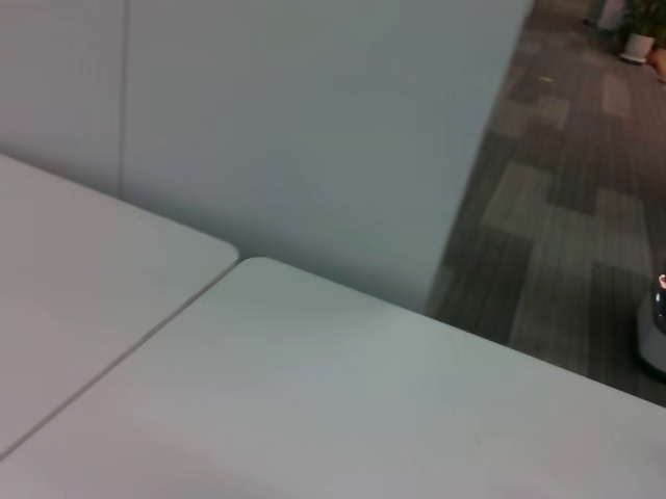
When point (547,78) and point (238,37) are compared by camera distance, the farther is point (547,78).
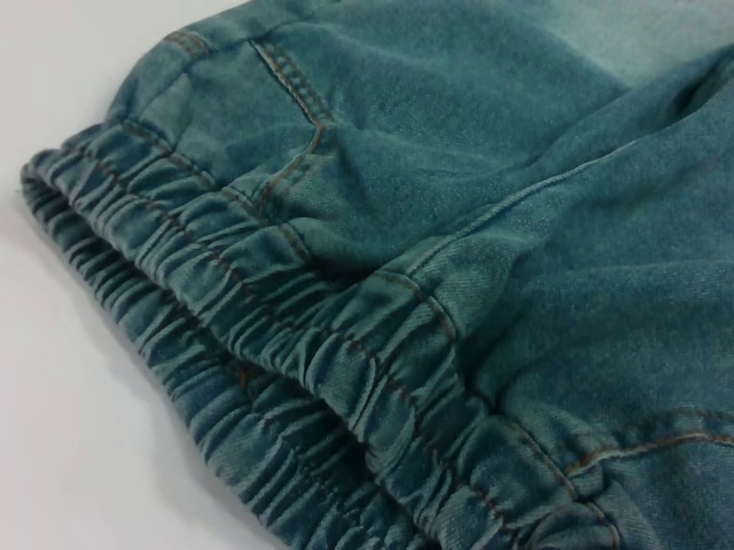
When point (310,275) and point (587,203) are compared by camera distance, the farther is point (587,203).
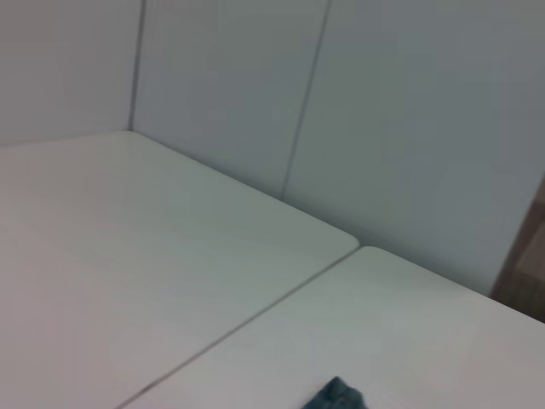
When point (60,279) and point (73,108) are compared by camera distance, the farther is point (73,108).
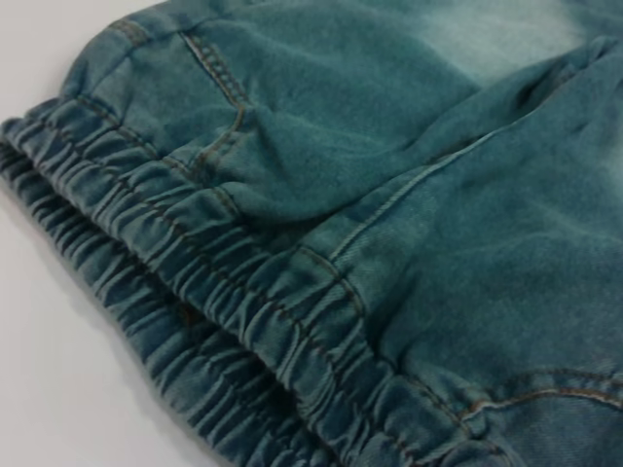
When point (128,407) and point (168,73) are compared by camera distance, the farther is point (168,73).
